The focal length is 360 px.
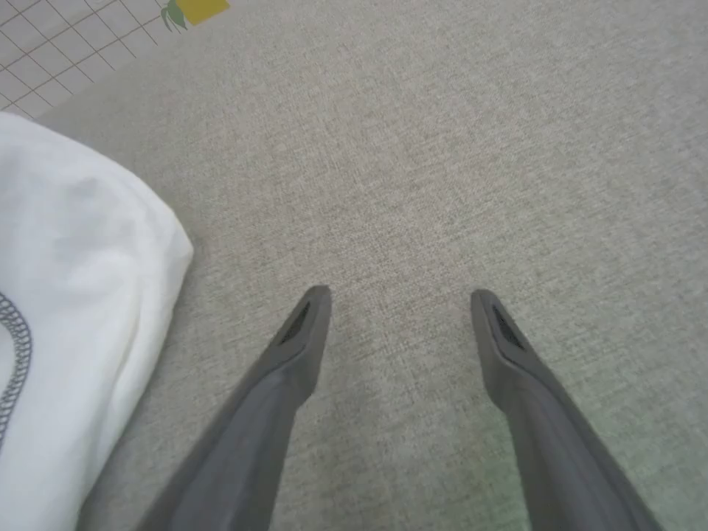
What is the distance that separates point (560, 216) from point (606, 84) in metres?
0.06

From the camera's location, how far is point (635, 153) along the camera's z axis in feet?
0.34

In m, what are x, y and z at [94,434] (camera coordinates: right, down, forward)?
(-0.075, 0.049, 0.110)

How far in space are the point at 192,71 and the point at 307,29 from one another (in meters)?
0.07

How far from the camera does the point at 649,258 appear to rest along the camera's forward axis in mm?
88

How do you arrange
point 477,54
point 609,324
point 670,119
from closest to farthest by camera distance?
1. point 609,324
2. point 670,119
3. point 477,54

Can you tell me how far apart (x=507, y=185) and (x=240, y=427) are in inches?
3.87

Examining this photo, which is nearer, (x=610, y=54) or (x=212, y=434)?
(x=212, y=434)

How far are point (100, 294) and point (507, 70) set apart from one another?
0.17 meters

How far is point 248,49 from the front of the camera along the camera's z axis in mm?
206

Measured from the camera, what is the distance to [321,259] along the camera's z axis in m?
0.12

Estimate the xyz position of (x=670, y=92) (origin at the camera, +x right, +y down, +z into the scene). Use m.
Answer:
(0.108, -0.059, 0.111)

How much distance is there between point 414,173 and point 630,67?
90 mm

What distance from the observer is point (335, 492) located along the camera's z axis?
87 mm

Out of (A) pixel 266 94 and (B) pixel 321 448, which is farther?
(A) pixel 266 94

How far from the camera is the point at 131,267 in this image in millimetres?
127

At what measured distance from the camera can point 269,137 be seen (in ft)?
0.51

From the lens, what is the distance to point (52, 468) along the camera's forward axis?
10.6 cm

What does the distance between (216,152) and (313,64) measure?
0.06 meters

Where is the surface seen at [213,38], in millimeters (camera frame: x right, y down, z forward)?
(-88, -144, 234)

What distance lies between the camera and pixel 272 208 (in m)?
0.14

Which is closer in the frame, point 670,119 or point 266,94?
point 670,119

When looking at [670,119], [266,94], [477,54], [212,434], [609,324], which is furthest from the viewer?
[266,94]
